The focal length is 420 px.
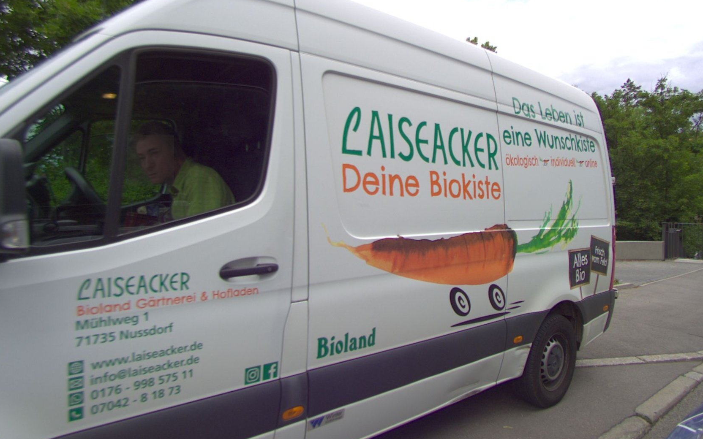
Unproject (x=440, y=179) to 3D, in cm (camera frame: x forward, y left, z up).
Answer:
(238, -50, 22)

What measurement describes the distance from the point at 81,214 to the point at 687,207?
102 ft

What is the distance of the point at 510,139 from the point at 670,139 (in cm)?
2118

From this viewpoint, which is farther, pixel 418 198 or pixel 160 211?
pixel 418 198

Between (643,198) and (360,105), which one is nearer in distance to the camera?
(360,105)

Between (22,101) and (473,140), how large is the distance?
224cm

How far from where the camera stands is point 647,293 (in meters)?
8.03

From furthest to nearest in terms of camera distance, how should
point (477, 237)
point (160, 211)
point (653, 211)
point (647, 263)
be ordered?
point (653, 211) → point (647, 263) → point (477, 237) → point (160, 211)

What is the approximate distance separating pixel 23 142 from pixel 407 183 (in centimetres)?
156

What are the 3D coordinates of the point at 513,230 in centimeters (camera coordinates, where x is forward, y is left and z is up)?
(282, -109, -7)

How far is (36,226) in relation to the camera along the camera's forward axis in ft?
4.36

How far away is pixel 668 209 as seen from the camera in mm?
21272

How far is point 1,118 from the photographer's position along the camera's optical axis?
4.16 feet

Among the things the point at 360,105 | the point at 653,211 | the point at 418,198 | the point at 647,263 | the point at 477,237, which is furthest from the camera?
the point at 653,211

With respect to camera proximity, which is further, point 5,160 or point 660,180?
point 660,180

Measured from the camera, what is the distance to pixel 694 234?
2397 centimetres

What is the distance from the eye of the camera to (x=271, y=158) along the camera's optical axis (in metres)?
1.80

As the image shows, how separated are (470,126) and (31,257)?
2.29 meters

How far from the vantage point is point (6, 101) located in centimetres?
128

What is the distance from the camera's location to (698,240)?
71.0 feet

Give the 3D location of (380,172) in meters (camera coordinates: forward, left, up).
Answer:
(2.00, -0.14, 0.22)

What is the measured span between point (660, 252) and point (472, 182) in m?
16.0

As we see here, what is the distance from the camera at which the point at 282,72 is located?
1.79 meters
